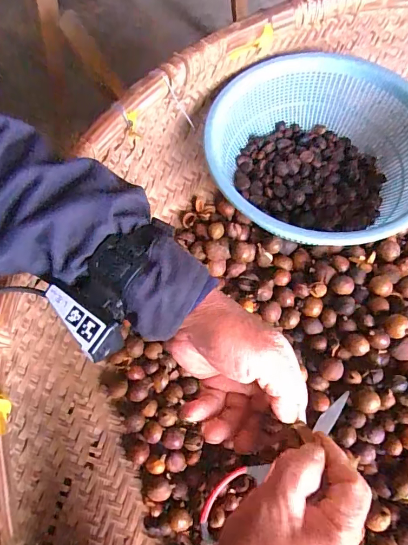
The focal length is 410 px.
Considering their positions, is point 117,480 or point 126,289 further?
point 117,480

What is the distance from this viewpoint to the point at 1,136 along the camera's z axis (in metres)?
0.306

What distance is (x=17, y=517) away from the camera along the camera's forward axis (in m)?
0.308

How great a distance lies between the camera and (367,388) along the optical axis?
449mm

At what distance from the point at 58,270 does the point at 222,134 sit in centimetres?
31.1

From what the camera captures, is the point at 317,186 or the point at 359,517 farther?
the point at 317,186

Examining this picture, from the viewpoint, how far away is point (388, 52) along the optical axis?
0.619 metres

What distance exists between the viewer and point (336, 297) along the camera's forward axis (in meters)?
0.486

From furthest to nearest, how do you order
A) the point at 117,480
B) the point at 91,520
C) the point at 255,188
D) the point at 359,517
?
the point at 255,188 → the point at 117,480 → the point at 91,520 → the point at 359,517

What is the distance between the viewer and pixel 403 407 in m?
0.439

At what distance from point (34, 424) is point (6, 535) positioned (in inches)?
3.97

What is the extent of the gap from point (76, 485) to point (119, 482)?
0.165 ft

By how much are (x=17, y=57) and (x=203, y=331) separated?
1.717m

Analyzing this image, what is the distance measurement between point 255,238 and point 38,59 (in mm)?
1521

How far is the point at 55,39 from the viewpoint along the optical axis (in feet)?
5.326

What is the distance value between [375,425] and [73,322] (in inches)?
13.36

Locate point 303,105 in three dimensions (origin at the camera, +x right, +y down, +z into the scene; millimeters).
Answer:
(138, -230, 589)

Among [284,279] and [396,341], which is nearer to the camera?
[396,341]

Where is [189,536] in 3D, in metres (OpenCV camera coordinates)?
(-0.016, 0.280, 0.413)

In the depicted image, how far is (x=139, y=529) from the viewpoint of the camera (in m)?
0.396

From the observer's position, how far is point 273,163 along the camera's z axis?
0.553 meters

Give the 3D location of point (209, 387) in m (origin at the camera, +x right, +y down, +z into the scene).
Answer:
(0.003, 0.095, 0.327)

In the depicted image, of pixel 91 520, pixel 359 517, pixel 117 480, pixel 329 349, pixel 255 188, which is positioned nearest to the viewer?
pixel 359 517
